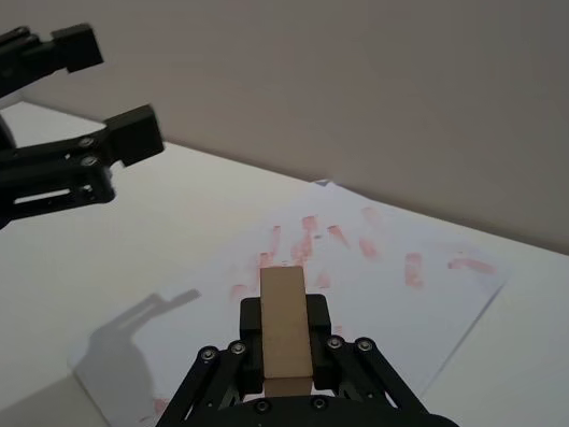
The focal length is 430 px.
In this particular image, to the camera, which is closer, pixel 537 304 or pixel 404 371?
pixel 404 371

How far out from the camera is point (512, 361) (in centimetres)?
29.7

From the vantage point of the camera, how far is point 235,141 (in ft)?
1.696

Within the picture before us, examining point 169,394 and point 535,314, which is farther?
point 535,314

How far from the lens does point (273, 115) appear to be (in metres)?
0.461

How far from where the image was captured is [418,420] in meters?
0.106

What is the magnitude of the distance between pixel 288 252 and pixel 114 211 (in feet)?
0.659

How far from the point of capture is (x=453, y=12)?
305 mm

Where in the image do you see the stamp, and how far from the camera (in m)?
(284,335), 0.152 m

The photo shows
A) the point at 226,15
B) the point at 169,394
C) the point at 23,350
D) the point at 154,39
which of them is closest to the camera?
the point at 169,394

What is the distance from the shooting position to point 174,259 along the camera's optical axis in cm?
38.8

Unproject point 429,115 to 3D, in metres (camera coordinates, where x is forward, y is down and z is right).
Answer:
(0.363, -0.084, 0.124)

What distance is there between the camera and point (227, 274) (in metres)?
0.369

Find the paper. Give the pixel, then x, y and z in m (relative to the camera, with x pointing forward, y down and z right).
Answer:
[392, 276], at (0.360, 0.053, 0.090)

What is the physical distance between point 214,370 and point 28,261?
0.338m

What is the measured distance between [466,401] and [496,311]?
0.268ft

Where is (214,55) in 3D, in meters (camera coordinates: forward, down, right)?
(0.454, -0.173, -0.076)

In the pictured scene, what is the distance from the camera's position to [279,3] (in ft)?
1.229

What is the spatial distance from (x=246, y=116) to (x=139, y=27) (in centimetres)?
16.9
